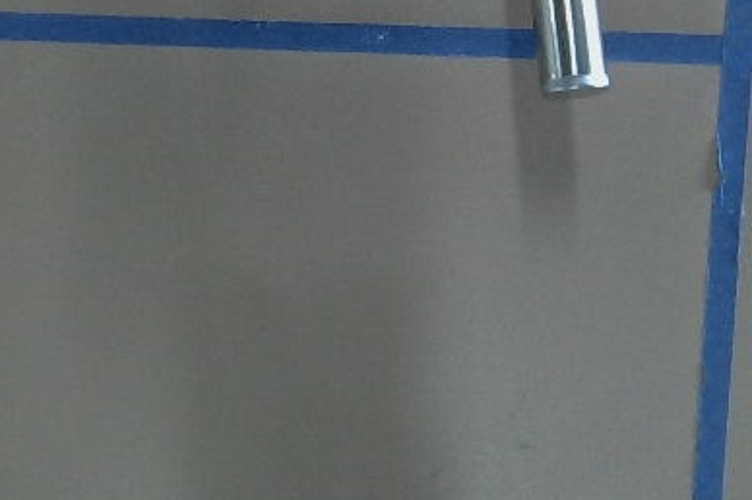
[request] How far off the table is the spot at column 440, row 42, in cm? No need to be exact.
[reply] 0 cm
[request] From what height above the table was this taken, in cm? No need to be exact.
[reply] 31 cm
